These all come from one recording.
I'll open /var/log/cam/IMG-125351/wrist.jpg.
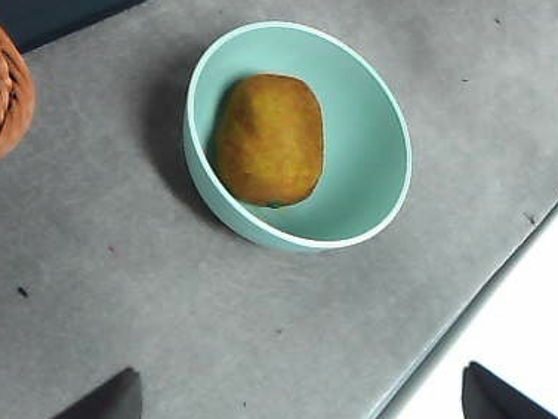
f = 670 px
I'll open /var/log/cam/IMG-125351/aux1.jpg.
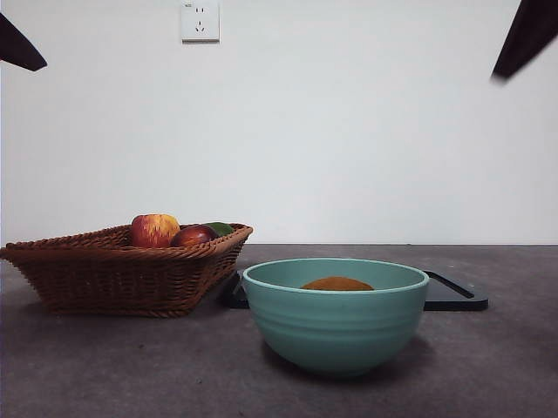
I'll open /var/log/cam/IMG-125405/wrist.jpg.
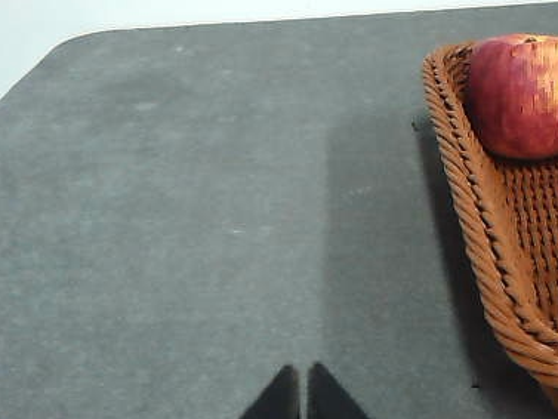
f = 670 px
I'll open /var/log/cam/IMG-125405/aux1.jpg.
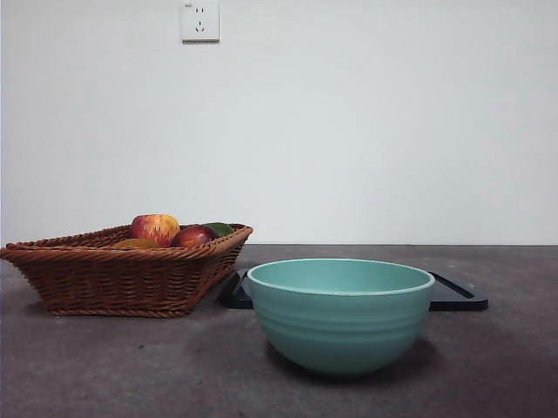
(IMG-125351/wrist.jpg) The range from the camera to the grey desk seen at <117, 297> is 0.314 meters.
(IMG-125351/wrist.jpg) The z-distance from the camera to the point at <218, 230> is 0.349 meters.
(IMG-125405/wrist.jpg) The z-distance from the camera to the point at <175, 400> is 0.276 meters.
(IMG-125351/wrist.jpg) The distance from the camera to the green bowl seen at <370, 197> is 0.354 meters.
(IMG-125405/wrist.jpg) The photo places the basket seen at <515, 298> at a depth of 0.217 meters.
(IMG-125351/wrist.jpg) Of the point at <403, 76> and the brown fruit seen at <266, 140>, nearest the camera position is the brown fruit seen at <266, 140>.
